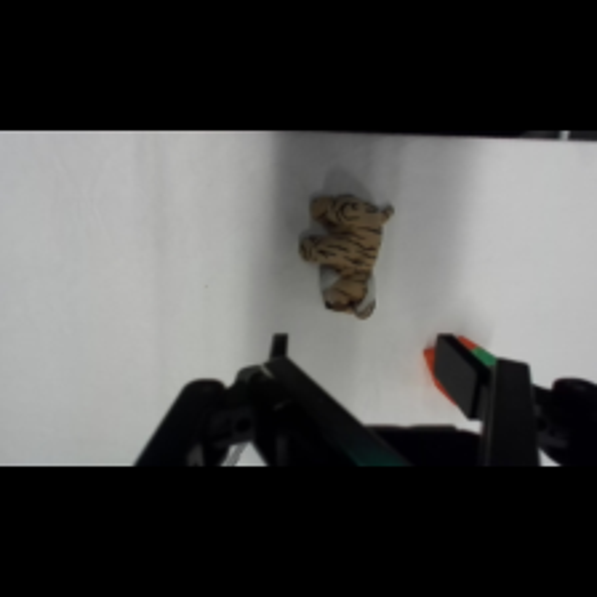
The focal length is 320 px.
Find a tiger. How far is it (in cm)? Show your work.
Pixel: (347, 257)
Edges: (331, 307), (353, 197)
Size in pixels = √((353 - 331)² + (307 - 197)²) = 112 px
Real size ≈ 12.2 cm
Distance = focal length · real size / size in pixels = 320 · 12.2 / 112 = 34.9 cm
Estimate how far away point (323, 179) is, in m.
0.380
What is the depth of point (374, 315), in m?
0.415
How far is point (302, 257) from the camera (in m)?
0.381
